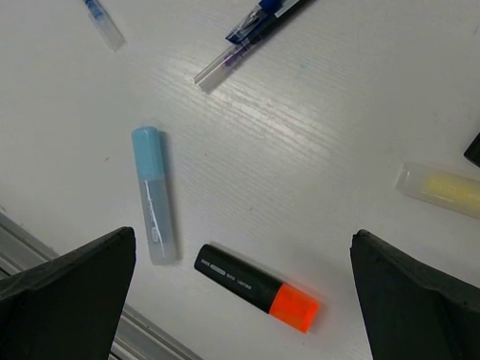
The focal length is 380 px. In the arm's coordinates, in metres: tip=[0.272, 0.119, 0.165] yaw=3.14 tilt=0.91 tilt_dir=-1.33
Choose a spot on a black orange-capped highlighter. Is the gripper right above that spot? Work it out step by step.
Black orange-capped highlighter: pixel (257, 288)
Where the gripper would land: (307, 215)
Error right in the image: about -0.038 m
Error up in the image: about -0.057 m
Image right, in the arm's axes = (cos(yaw), sin(yaw)) = (cos(3.14), sin(3.14)) = (-1.000, 0.002)
Image up, in the arm's axes = (-sin(yaw), cos(yaw)) = (-0.002, -1.000)
Move = error right * image right + error up * image up = -0.038 * (-1.000, 0.002) + (-0.057) * (-0.002, -1.000) = (0.038, 0.057) m
Goal = tip + move = (0.272, 0.119) + (0.038, 0.057) = (0.310, 0.176) m
Length of the move = sqrt(0.038^2 + 0.057^2) = 0.069 m
Lined up (within 0.02 m)? 0.069 >= 0.02, so no
